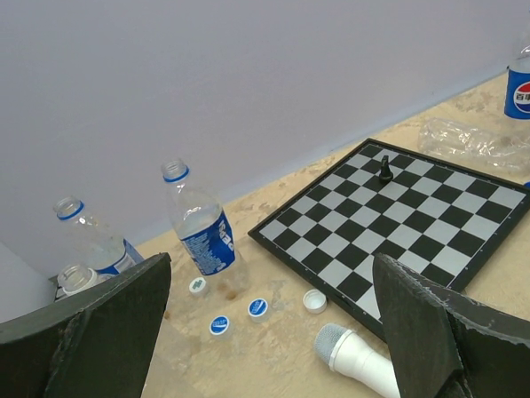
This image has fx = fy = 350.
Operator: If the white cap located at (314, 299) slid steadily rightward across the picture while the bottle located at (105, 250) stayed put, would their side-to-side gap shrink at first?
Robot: No
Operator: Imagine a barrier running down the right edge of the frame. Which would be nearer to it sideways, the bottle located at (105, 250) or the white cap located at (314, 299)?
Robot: The white cap
